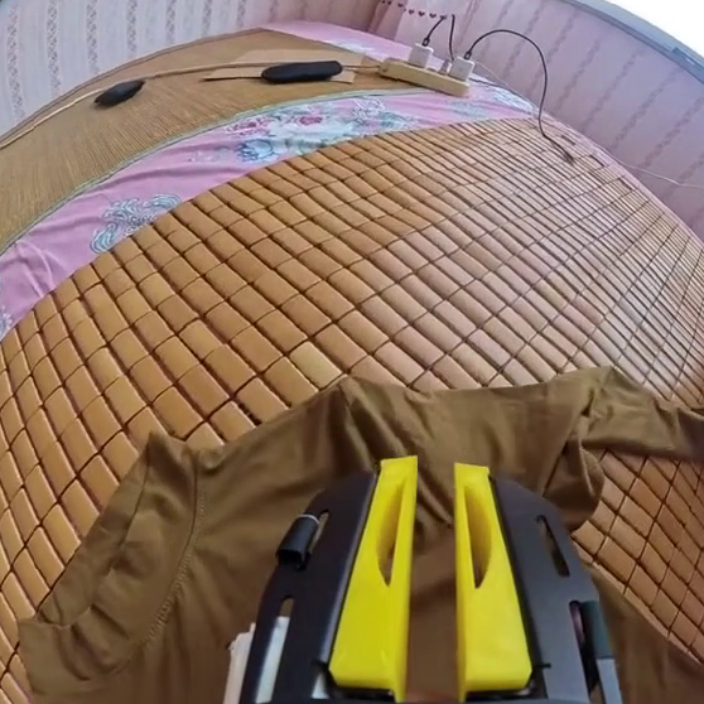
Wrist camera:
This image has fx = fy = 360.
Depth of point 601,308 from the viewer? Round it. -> 41 centimeters.
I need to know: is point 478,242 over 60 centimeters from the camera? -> No.
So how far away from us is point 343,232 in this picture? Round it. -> 42 centimeters.
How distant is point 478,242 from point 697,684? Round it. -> 60 centimeters.
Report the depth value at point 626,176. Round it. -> 74 centimeters.
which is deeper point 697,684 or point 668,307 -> Point 668,307.
